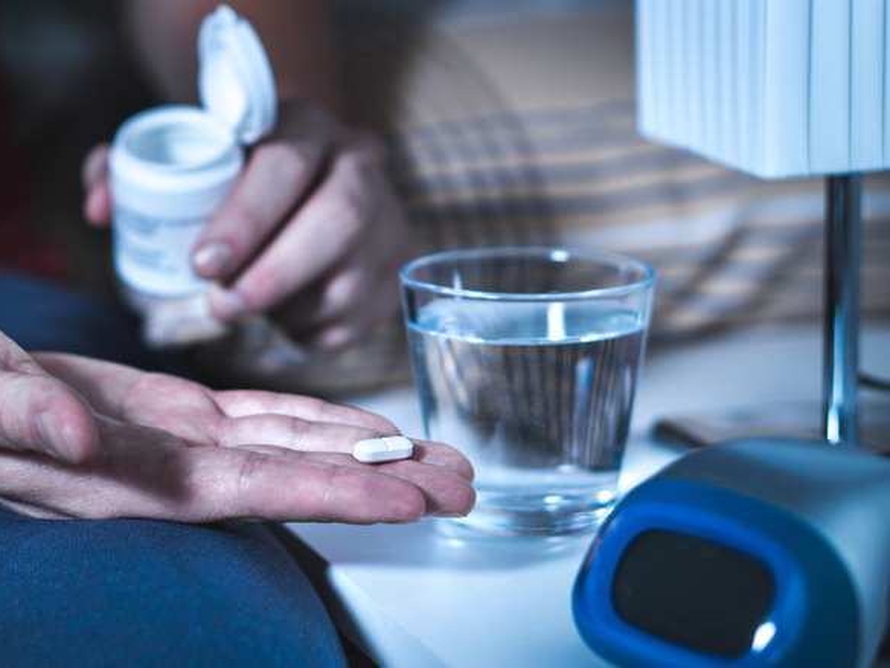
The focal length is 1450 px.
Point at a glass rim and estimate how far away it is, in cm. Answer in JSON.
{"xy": [531, 252], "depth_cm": 49.9}
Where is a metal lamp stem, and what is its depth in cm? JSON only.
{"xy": [840, 308], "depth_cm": 50.1}
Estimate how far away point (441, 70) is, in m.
0.79
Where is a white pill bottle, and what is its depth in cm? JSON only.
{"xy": [186, 163], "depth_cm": 58.0}
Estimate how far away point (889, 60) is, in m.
0.45
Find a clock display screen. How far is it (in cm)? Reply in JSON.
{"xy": [692, 592], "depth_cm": 38.1}
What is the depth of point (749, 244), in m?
0.73
